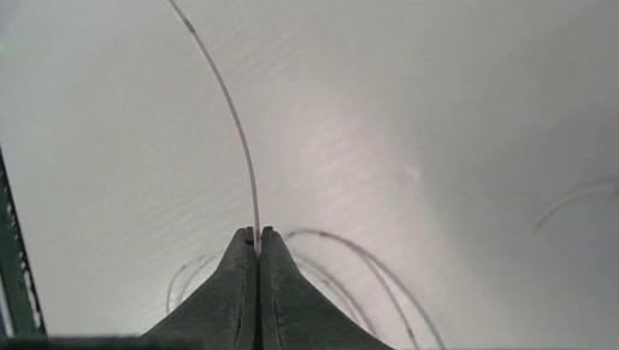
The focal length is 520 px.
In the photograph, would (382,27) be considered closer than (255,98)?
Yes

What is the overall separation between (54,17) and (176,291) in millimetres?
188

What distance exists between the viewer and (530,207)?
0.15 meters

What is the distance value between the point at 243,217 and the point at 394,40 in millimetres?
96

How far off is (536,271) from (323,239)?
74 mm

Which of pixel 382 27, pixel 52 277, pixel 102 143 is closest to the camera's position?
pixel 382 27

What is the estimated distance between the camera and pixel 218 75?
0.23 meters

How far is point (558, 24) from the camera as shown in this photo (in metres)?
0.15

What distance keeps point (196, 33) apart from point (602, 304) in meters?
0.19

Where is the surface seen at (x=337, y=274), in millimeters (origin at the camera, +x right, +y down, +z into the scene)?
(10, 37, 196)

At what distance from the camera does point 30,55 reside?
328 mm

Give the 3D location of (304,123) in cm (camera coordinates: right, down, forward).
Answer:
(-0.3, -2.0, 20.1)

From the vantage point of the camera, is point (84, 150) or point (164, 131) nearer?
point (164, 131)

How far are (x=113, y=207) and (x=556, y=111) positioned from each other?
0.22 m

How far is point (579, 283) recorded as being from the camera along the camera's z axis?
149 millimetres

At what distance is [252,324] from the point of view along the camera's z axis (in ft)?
0.27

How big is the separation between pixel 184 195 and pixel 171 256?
3.3cm

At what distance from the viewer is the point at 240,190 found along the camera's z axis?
0.22 meters

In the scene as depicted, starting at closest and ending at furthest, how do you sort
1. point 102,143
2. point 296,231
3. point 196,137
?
point 296,231, point 196,137, point 102,143

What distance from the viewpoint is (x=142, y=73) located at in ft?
0.85

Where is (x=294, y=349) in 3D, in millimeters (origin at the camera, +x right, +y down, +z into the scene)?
(-2, 24, 70)

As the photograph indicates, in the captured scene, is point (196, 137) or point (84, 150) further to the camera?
point (84, 150)

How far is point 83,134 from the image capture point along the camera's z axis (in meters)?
0.29
